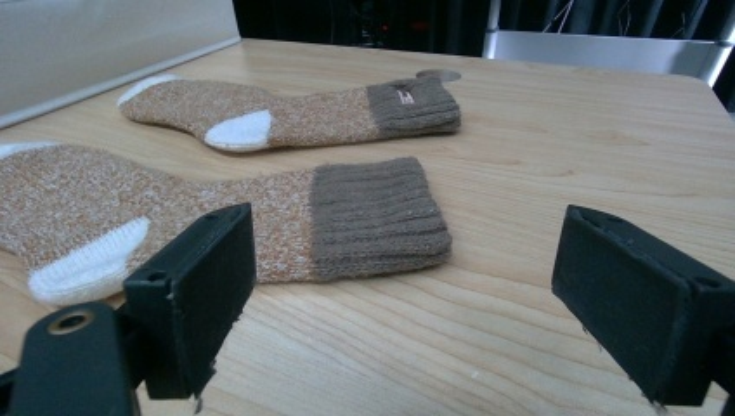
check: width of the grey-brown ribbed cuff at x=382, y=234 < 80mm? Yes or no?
Yes
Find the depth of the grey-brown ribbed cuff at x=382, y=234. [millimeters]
175mm
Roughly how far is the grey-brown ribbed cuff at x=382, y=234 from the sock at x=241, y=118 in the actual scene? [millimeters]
187mm
